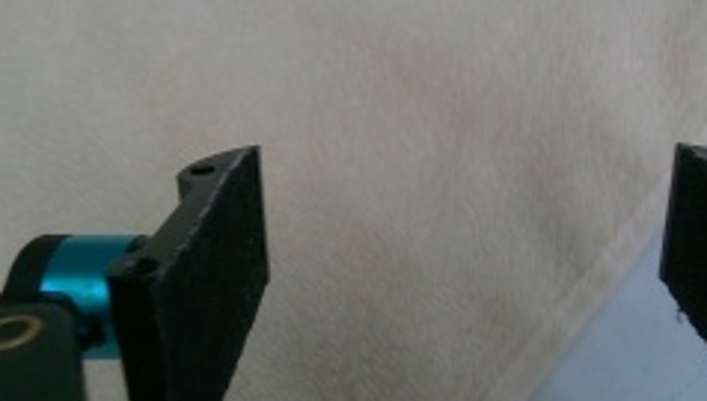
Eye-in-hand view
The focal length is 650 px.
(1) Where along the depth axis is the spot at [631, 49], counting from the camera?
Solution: Close to 14.9 cm.
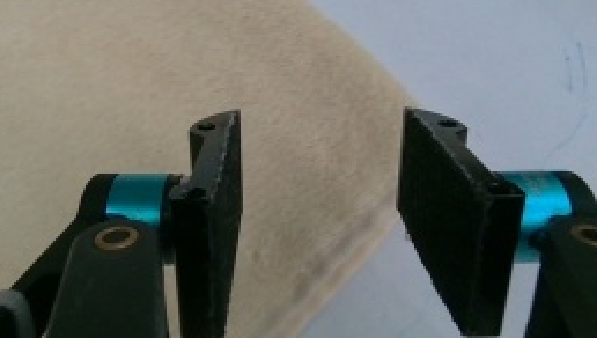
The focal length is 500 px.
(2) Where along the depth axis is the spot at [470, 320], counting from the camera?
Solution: Close to 8.0 cm.
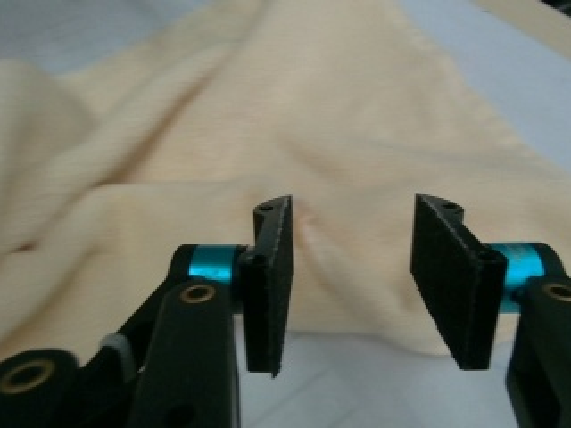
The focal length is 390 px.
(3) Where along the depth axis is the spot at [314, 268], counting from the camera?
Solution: Close to 18.9 cm.
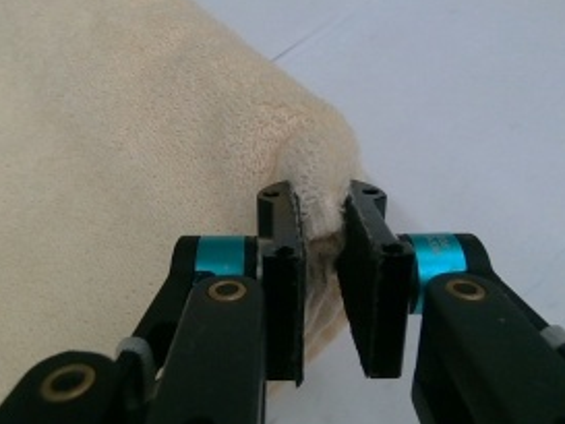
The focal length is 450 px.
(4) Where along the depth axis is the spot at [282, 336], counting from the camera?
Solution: Close to 8.2 cm.
